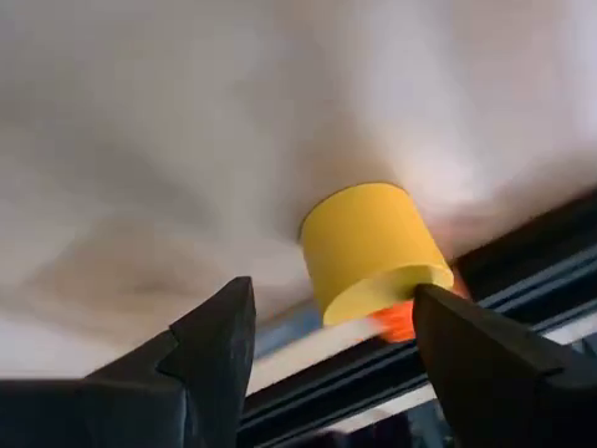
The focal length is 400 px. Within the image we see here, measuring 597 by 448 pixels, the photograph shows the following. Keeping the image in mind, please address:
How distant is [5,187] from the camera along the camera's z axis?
0.090 metres

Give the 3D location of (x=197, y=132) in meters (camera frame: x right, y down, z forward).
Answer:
(-0.023, -0.020, 0.090)

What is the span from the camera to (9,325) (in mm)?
124

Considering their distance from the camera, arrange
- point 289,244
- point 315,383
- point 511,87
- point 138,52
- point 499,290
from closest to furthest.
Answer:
1. point 138,52
2. point 511,87
3. point 289,244
4. point 499,290
5. point 315,383

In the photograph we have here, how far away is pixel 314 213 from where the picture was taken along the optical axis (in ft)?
0.374

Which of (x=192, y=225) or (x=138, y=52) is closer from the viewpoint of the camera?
(x=138, y=52)

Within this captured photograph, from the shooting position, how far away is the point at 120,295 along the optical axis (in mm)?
125

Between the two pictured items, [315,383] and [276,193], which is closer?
[276,193]

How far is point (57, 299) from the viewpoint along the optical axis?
12.1 centimetres

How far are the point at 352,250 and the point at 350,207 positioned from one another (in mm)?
13

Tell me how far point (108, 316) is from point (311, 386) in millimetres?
99

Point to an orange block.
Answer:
[401,320]

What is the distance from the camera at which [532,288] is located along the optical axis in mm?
152

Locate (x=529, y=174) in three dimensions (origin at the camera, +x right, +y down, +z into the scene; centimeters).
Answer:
(7.1, -1.5, 12.4)

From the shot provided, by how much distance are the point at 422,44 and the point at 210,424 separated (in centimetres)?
8.6

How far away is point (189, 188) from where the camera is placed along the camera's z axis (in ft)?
0.331

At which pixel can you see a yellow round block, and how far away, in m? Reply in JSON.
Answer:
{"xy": [374, 249], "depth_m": 0.098}

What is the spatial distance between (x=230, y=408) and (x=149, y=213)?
52mm

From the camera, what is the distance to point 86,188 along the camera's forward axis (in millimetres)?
94
